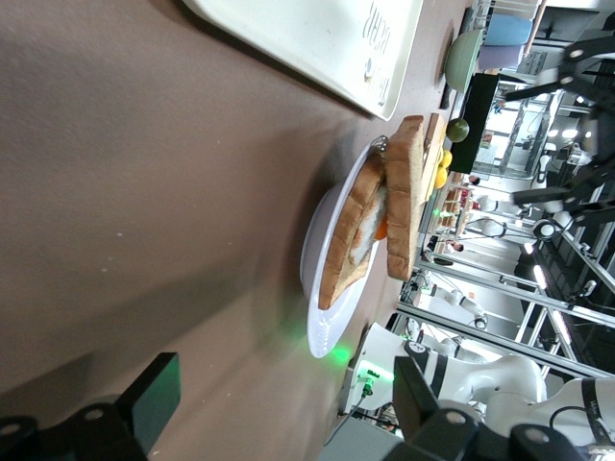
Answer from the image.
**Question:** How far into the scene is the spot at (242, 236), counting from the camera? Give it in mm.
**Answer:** roughly 222 millimeters

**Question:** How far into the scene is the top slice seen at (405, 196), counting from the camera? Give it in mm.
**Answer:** roughly 297 millimeters

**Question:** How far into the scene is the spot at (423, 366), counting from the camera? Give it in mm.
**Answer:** roughly 790 millimeters

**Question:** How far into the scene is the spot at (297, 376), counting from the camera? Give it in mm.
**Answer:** roughly 426 millimeters

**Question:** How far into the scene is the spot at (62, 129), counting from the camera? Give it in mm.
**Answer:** roughly 108 millimeters

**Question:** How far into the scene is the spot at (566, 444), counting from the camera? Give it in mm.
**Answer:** roughly 94 millimeters

